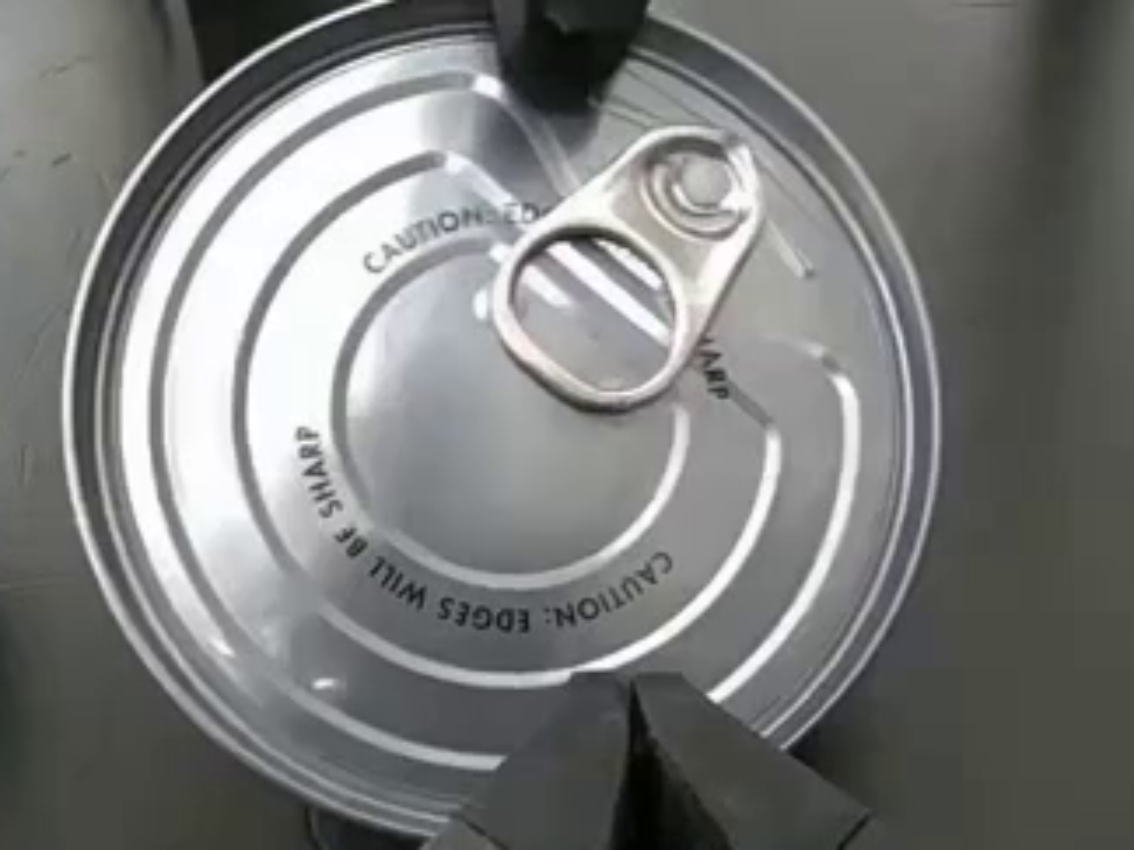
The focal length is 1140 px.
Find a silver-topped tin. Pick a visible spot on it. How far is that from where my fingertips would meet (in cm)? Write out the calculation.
Where the fingertips would meet: at (629, 722), depth ≈ 11.0 cm
Silver-topped tin: at (400, 536), depth ≈ 11.5 cm
Ahead = object depth − fingertip depth = 11.5 − 11.0 = 0.5 cm
Right of the fingertips ≈ -2.3 cm
Down from the fingertips ≈ -1.8 cm
Total distance = √(ahead² + right² + down²) = √(0.5² + (-2.3)² + (-1.8)²) = 3.0 cm
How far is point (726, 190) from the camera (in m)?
0.12
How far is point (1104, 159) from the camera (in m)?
0.21
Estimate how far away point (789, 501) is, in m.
0.12
